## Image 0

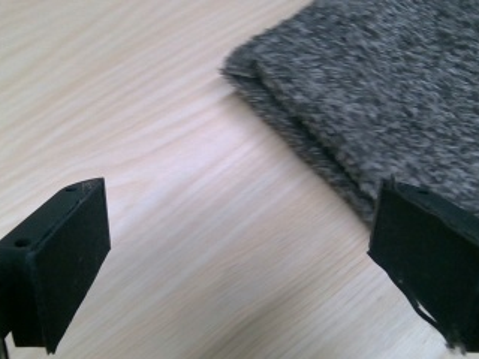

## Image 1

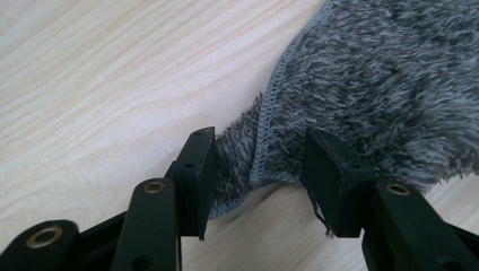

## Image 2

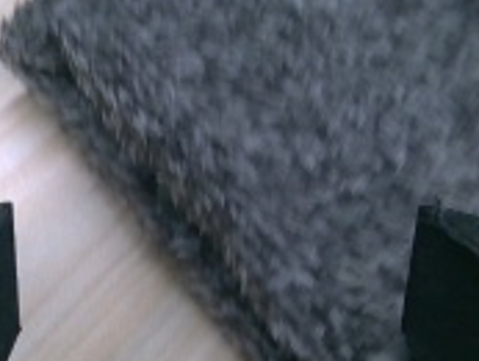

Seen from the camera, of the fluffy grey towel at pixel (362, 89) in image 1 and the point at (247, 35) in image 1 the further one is the point at (247, 35) in image 1.
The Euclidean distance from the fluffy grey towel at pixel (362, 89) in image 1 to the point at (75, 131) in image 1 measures 144 millimeters.
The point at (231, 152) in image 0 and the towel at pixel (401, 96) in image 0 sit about 85 millimeters from each other.
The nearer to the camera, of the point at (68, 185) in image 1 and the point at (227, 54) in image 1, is the point at (68, 185) in image 1.
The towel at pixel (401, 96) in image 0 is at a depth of 160 millimeters.
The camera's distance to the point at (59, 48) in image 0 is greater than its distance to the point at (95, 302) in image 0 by 68 millimeters.
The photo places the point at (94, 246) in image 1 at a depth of 61 millimeters.
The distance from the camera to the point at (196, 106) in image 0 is 181 millimeters.
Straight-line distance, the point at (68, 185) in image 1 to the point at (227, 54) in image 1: 106 millimeters.
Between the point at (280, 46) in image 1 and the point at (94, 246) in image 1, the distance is 126 millimeters.
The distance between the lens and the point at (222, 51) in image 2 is 144 millimeters.
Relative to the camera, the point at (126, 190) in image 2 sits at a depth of 138 millimeters.
